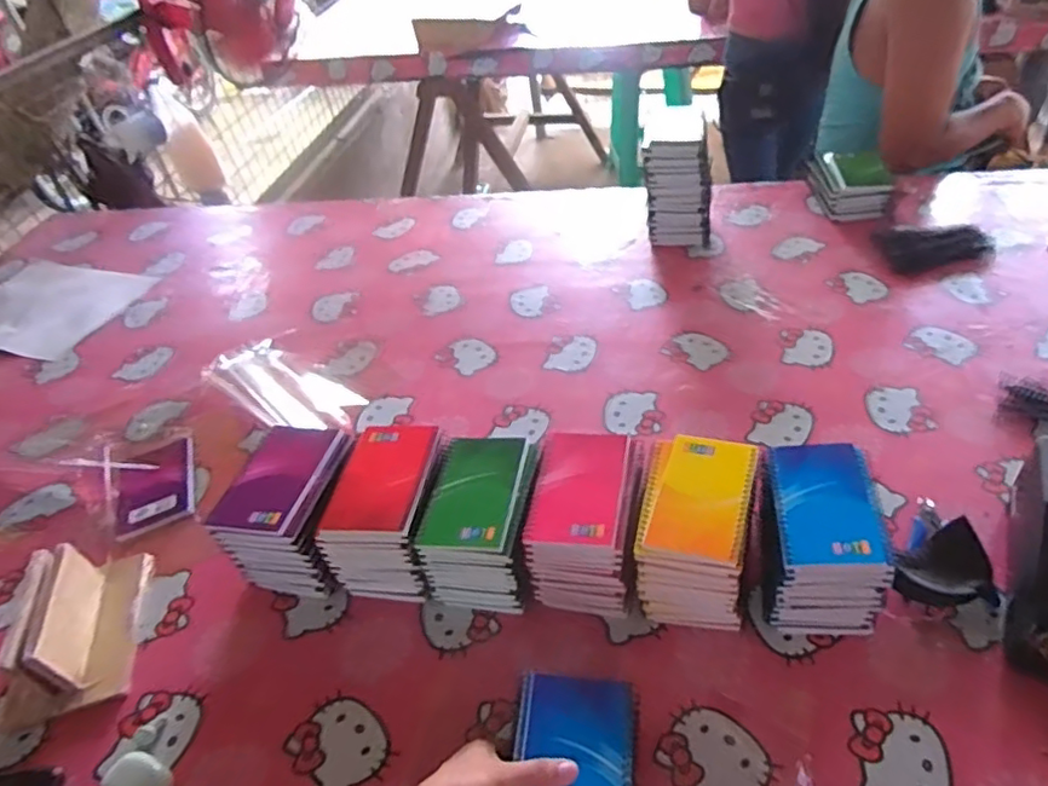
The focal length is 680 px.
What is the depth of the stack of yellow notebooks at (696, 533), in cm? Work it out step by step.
Endpoints: (701, 436), (680, 625)
Real size ≈ 18.0 cm
Size in pixels = √((701 - 680)² + (625 - 436)²) = 190 px
Depth = focal length · real size / size in pixels = 680 · 18.0 / 190 = 64.4 cm
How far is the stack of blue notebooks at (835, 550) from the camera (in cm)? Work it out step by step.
Endpoints: (832, 443), (832, 636)
Real size ≈ 18.1 cm
Size in pixels = 636 - 443 = 193 px
Depth = focal length · real size / size in pixels = 680 · 18.1 / 193 = 63.8 cm
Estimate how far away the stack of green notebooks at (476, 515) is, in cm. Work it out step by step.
Endpoints: (482, 437), (464, 607)
Real size ≈ 16.9 cm
Size in pixels = √((482 - 464)² + (607 - 437)²) = 171 px
Depth = focal length · real size / size in pixels = 680 · 16.9 / 171 = 67.2 cm
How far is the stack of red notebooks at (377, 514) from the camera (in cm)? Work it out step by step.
Endpoints: (385, 425), (367, 597)
Real size ≈ 17.5 cm
Size in pixels = √((385 - 367)² + (597 - 425)²) = 173 px
Depth = focal length · real size / size in pixels = 680 · 17.5 / 173 = 68.8 cm
